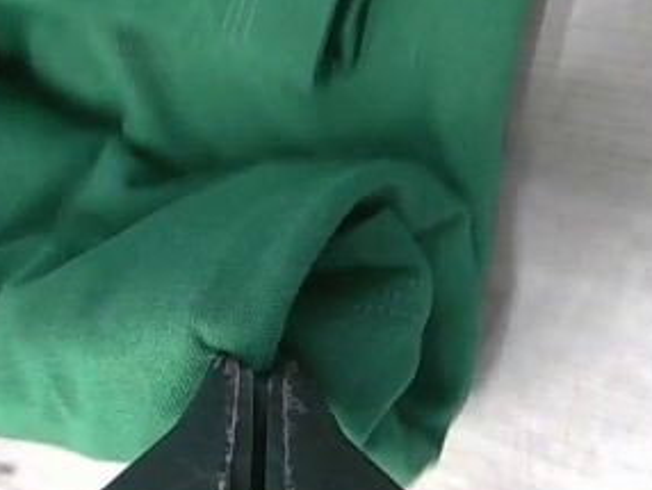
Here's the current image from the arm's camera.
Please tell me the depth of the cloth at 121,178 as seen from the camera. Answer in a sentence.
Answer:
From where the picture was taken, the cloth at 121,178 is about 198 mm away.
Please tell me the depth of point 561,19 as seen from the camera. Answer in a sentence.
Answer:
From where the picture was taken, point 561,19 is about 152 mm away.
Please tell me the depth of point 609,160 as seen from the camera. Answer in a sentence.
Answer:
From where the picture was taken, point 609,160 is about 158 mm away.
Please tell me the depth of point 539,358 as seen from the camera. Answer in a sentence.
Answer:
From where the picture was taken, point 539,358 is about 185 mm away.
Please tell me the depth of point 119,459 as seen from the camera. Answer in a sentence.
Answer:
From where the picture was taken, point 119,459 is about 161 mm away.
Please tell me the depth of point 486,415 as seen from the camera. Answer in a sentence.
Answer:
From where the picture was taken, point 486,415 is about 199 mm away.
